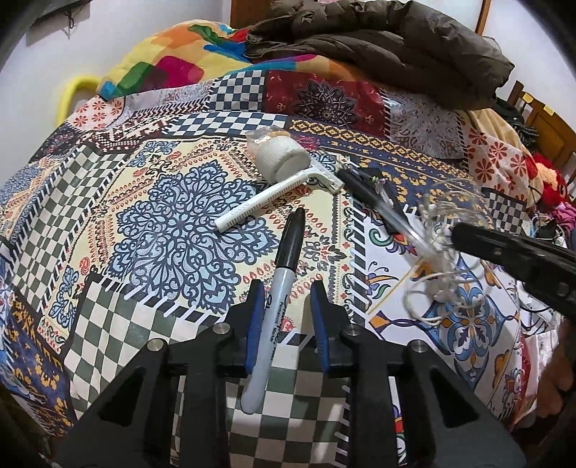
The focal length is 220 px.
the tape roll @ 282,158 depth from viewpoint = 0.145 meters.
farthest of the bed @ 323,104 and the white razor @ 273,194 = The bed.
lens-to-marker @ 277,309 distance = 0.112 meters.
